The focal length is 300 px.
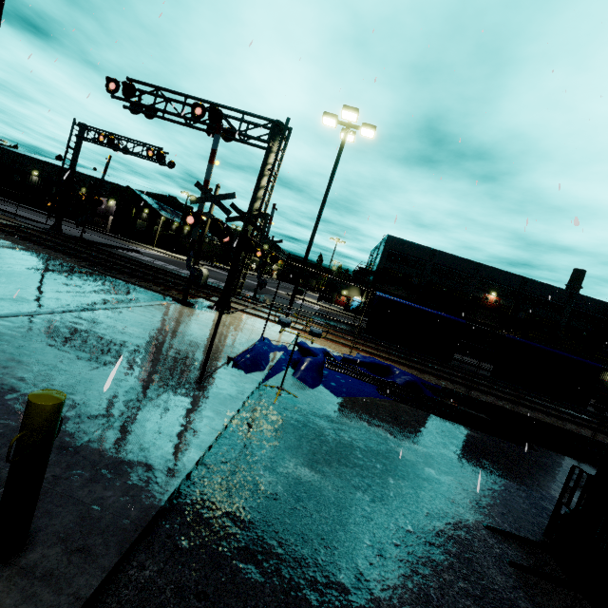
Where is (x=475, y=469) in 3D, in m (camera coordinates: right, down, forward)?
(3.64, 3.52, 6.46)

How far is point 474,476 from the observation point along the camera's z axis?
6141 millimetres

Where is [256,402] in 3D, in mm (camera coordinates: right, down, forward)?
(-968, 2024, 6258)

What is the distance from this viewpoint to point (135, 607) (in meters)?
2.24

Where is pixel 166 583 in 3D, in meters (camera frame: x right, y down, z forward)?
(-1.11, 2.27, 2.46)

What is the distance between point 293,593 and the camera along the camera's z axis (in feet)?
8.89

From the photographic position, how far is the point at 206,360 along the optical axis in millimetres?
5875

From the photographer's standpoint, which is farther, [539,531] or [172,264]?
[172,264]

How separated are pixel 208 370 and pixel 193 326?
3642mm

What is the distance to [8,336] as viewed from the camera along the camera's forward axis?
5.29 m

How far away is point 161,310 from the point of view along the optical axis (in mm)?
10664

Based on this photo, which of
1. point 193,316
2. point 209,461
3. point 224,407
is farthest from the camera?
point 193,316

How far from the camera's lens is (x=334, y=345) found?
49.6 feet

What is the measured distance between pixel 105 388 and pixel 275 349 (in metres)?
8.14

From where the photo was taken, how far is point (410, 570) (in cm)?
337

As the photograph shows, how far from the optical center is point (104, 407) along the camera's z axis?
423cm

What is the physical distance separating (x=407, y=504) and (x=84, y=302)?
10264mm

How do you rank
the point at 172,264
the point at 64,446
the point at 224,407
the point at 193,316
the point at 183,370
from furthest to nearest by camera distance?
the point at 172,264 → the point at 193,316 → the point at 183,370 → the point at 224,407 → the point at 64,446

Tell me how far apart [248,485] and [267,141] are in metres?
13.3

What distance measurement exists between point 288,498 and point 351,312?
44276 millimetres

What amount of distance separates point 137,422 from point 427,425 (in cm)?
720

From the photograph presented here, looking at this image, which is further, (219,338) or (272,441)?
(219,338)

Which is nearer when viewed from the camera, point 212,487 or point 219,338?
point 212,487
